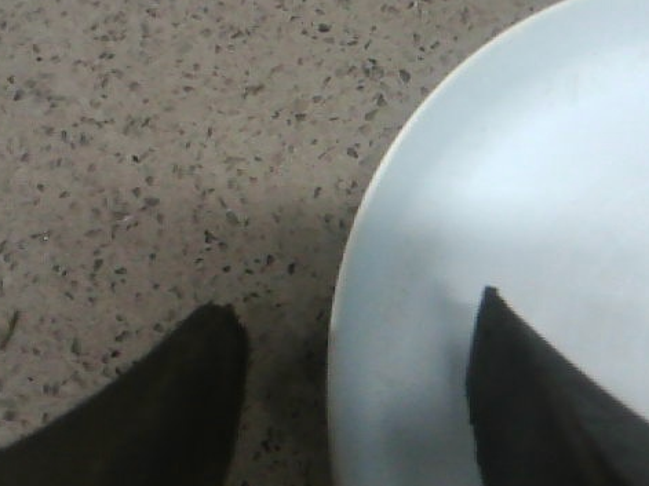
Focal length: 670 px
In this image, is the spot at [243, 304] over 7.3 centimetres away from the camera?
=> yes
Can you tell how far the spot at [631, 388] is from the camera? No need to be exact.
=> 14 centimetres
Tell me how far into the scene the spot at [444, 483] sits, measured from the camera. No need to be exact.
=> 13 centimetres
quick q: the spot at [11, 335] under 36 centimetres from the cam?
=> yes
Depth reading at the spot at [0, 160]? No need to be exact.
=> 16 centimetres
